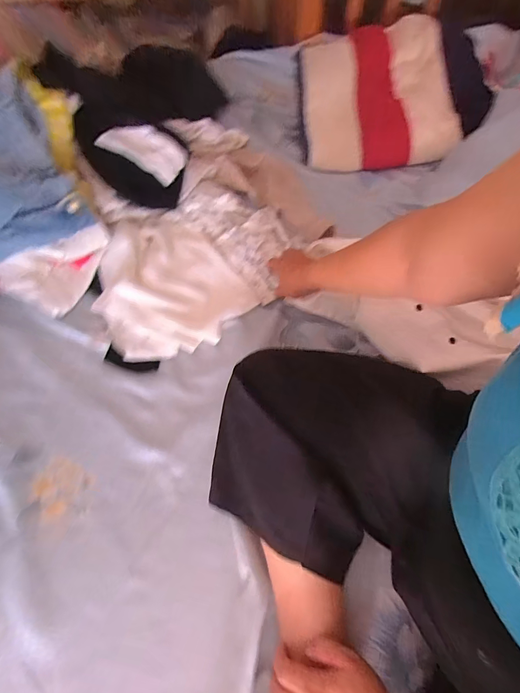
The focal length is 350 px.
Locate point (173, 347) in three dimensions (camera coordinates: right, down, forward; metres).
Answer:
(-0.149, 0.002, 0.620)

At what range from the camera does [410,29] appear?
85.7 cm

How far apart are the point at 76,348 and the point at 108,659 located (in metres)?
0.456

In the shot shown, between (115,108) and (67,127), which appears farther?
(115,108)

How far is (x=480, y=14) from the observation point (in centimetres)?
104.2

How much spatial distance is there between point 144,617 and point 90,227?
60.8cm

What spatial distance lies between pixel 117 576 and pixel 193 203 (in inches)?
25.28

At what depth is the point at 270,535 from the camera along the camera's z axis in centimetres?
42.6

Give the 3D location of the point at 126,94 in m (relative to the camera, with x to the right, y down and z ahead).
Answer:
(-0.270, -0.512, 0.743)

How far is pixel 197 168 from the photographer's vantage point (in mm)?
737

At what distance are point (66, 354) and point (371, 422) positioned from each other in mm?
524

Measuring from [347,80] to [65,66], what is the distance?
57.1cm

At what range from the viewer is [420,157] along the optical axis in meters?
0.801

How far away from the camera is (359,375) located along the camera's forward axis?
1.568 feet

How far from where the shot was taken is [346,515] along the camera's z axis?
40.9cm

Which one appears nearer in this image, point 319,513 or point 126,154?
point 319,513

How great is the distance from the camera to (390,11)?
3.735ft

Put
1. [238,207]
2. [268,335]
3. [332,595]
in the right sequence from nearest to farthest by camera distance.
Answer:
1. [332,595]
2. [268,335]
3. [238,207]

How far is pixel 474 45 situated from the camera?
2.921 feet

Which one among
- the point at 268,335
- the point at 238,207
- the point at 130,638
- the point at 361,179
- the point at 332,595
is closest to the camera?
the point at 332,595

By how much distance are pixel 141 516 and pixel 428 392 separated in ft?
1.444

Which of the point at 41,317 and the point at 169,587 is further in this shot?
the point at 41,317

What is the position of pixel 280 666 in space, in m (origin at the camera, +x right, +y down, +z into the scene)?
(0.023, 0.352, 0.378)
